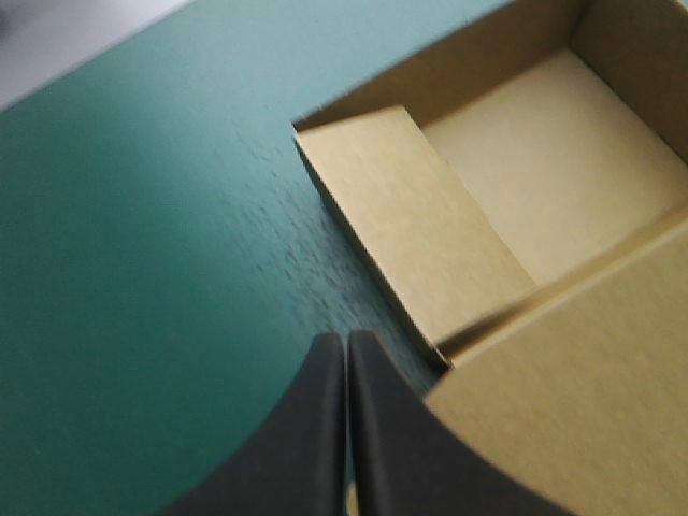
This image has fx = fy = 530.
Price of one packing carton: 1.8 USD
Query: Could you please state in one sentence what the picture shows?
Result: The picture shows an open, apparently empty cardboard box on a dark green surface, with the dark tips of a gripper in the foreground.
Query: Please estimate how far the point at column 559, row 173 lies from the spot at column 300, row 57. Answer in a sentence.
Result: As the crow flies, the point at column 559, row 173 to the spot at column 300, row 57 is 271 mm.
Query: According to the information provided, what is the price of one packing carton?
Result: The price of one packing carton is 1.8 USD.
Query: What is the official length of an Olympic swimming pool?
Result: 50 metres
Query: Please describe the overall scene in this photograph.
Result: An open brown cardboard box with its flaps spread out rests on a dark green surface. The dark tips of a gripper extend into view from the bottom edge, and a paler grey area is visible in the upper left corner.
